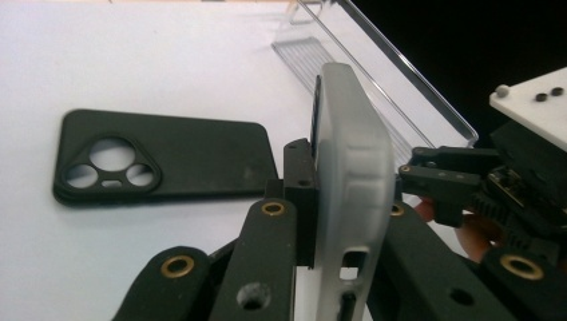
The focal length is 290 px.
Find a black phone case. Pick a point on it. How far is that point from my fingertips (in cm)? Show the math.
Where the fingertips would meet: at (309, 165), depth: about 11.2 cm
Black phone case: at (207, 158), depth: about 24.2 cm
Forward = object depth - fingertip depth = 24.2 - 11.2 = 13.0 cm
Right of the fingertips: about -7.3 cm
Down from the fingertips: about -0.4 cm
Straight-line distance = sqrt(forward^2 + right^2 + down^2) = sqrt(13.0^2 + (-7.3)^2 + (-0.4)^2) = 14.9 cm
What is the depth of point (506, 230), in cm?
15.7
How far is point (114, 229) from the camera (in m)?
0.194
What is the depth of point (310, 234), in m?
0.082
